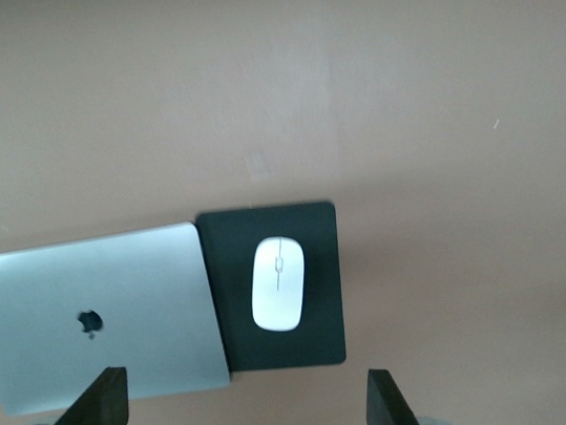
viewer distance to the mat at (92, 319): 19.0 in
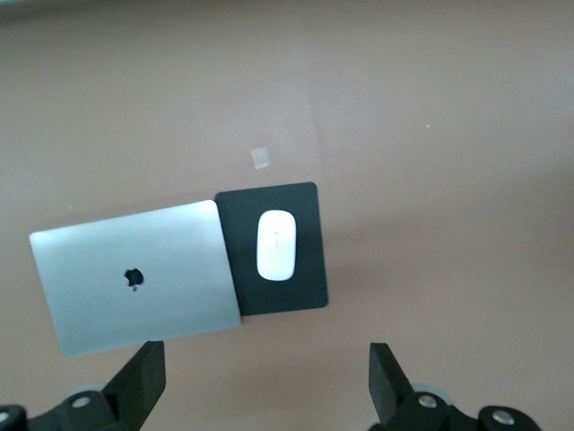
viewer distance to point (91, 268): 21.8 in
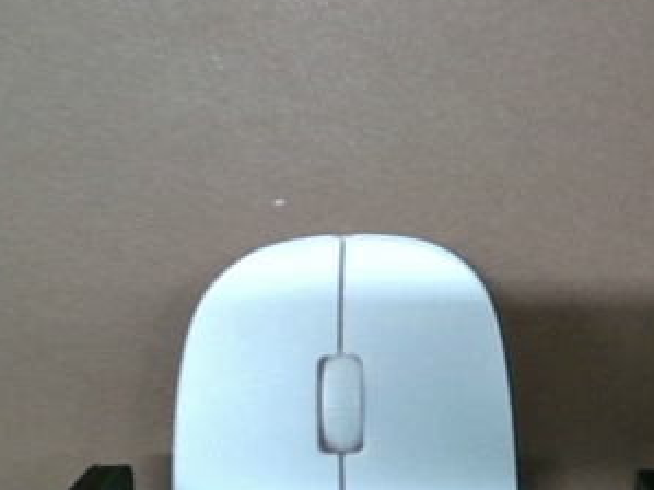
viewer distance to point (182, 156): 6.5 in
